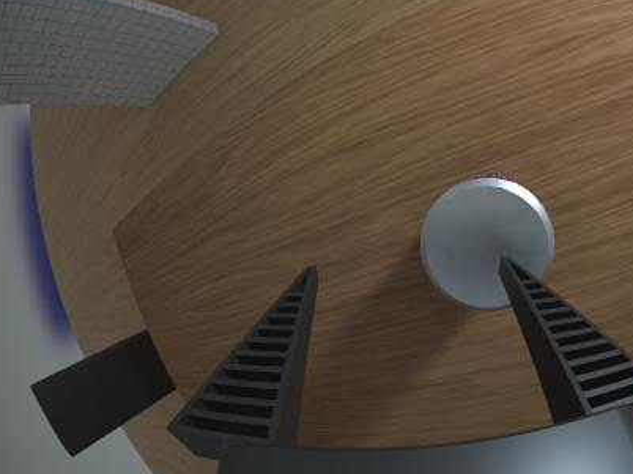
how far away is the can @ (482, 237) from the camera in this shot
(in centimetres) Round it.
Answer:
Approx. 15 centimetres
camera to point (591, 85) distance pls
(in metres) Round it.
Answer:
Approx. 0.18 metres
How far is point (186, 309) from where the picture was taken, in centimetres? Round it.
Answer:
Approx. 49 centimetres
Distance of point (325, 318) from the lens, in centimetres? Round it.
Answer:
Approx. 35 centimetres
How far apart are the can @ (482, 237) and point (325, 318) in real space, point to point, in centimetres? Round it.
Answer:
Approx. 23 centimetres
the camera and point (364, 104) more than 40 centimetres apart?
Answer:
No
